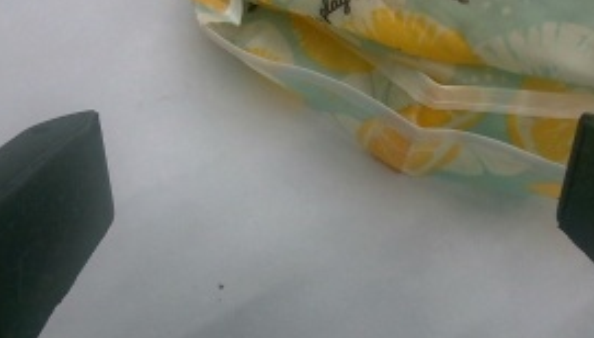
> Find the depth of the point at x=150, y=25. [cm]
19.0 centimeters
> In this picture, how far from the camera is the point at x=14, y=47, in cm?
18.6 centimeters
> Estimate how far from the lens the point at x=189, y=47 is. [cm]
18.1 centimeters
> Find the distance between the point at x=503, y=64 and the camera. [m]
0.117 meters
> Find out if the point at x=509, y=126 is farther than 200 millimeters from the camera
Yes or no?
No
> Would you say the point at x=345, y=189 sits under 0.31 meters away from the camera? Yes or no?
Yes
